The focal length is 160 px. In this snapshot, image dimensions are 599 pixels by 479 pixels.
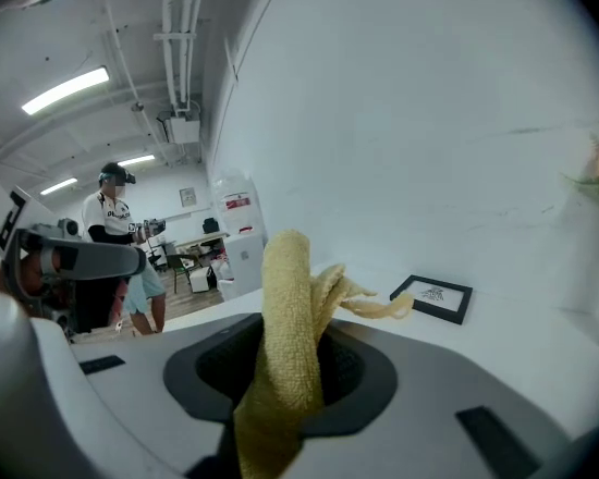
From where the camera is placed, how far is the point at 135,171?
3255mm

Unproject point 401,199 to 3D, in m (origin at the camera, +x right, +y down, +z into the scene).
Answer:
(0.256, -0.096, 0.374)

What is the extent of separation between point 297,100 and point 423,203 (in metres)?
0.608

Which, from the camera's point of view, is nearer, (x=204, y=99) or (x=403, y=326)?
(x=403, y=326)

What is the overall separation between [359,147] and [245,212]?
0.999 metres

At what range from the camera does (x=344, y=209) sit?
1.789 ft

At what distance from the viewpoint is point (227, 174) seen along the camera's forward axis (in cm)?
117.8

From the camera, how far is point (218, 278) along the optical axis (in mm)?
2177

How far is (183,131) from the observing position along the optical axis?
97.06 inches

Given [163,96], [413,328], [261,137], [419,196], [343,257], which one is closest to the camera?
[413,328]

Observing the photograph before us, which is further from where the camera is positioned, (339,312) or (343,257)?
(343,257)

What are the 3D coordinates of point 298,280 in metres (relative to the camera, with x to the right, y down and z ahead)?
(0.000, 0.023, 0.092)

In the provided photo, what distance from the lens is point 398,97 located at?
0.281 metres

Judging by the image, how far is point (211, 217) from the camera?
15.347ft

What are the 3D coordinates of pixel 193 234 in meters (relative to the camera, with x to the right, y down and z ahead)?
(-3.214, -0.122, 4.405)

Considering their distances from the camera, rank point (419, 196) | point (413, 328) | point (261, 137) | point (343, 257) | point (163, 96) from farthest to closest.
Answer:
point (163, 96) > point (261, 137) > point (343, 257) > point (419, 196) > point (413, 328)

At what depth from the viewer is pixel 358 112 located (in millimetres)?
380

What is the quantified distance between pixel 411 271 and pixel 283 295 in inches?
17.39

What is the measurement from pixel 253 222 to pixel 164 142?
3.925m

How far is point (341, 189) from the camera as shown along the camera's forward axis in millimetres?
530

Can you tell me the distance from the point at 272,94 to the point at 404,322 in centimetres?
105.0

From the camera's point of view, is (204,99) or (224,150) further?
(204,99)

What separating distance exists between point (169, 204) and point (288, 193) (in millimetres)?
4968
